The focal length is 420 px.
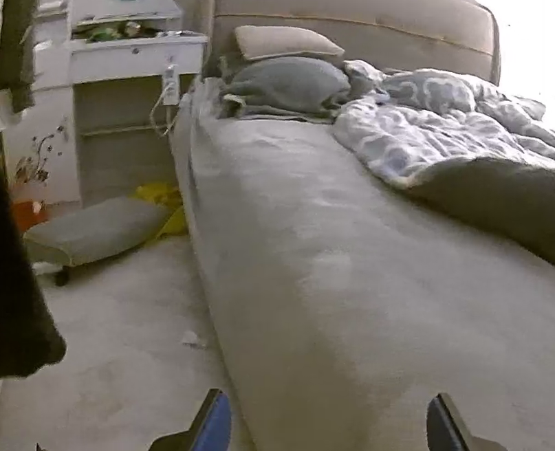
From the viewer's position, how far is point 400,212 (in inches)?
21.66

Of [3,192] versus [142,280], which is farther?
[142,280]

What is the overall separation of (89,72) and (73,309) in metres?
0.821

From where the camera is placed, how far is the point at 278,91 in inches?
46.08

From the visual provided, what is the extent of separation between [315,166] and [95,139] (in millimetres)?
1232

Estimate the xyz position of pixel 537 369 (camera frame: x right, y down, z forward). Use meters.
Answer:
(0.207, 0.110, 0.276)

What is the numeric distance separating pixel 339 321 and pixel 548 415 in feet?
0.658

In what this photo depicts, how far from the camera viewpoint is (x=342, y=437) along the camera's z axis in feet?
1.007

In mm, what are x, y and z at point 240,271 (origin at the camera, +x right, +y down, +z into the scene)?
(-57, 71, 649)

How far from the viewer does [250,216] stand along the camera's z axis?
655mm

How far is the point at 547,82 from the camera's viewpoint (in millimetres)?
2074

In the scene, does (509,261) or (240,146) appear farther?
(240,146)

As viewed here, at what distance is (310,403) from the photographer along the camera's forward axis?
1.217ft

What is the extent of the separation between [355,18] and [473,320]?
1.639m

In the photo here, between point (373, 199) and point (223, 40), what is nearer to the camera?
point (373, 199)

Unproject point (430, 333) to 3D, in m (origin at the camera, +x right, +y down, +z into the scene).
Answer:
(0.127, 0.088, 0.326)

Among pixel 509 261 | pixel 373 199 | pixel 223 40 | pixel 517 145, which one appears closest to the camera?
pixel 509 261

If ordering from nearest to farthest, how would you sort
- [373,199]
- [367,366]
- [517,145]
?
[367,366], [373,199], [517,145]

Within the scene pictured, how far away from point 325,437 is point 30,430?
65.2 cm

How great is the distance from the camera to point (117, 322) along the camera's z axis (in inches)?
38.50

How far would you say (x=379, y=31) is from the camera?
168.9cm

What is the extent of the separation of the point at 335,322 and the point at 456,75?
1.425 meters

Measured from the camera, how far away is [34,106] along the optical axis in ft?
4.219
